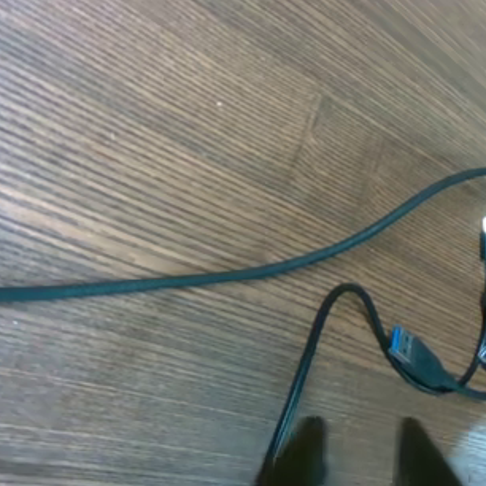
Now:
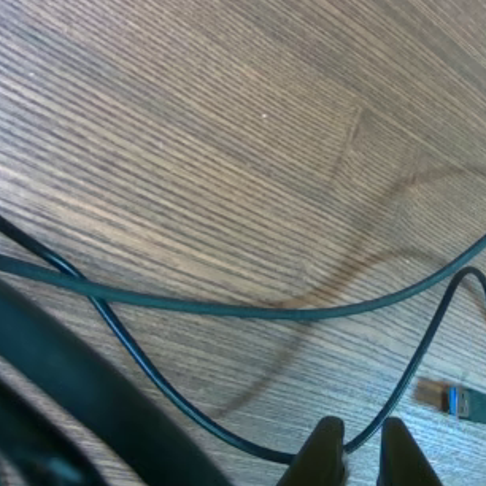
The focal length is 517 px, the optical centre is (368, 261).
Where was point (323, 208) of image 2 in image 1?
[284, 198]
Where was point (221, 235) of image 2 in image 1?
[178, 228]
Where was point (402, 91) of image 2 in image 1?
[363, 78]
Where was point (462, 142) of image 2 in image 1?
[426, 129]
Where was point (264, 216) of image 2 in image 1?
[223, 207]
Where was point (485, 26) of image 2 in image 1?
[446, 11]
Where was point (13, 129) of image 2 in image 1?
out of view
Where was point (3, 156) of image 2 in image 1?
out of view
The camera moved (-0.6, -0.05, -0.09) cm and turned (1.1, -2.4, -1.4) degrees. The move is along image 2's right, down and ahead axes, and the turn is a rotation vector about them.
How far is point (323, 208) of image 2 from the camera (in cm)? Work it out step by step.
Match in image 1: (284, 198)
Lens distortion: small
With the camera's turn undone = (284, 198) rotated by (-1.1, 2.4, 1.4) degrees = (308, 207)
Disparity in x = 308 - 323 = -15 px
Pixels from centre = 308 - 368 = -60 px
Depth = (focal length · move right - pixels from centre · move ahead) / disparity = (517 · (-0.6) - (-60) · (-0.09)) / (-15) = (-310.2 - 5.4) / (-15) = -315.6 / (-15) = 21.0 cm
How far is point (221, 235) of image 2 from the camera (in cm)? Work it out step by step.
Match in image 1: (178, 228)
Lens distortion: small
With the camera's turn undone = (178, 228) rotated by (-1.1, 2.4, 1.4) degrees = (203, 234)
Disparity in x = 203 - 221 = -18 px
Pixels from centre = 203 - 368 = -165 px
Depth = (focal length · move right - pixels from centre · move ahead) / disparity = (517 · (-0.6) - (-165) · (-0.09)) / (-18) = (-310.2 - 14.85) / (-18) = -325.05 / (-18) = 18.1 cm
